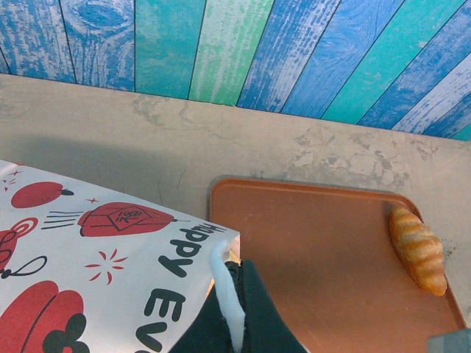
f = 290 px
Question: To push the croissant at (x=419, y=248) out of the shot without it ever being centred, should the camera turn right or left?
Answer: left

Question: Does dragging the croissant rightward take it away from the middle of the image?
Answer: yes

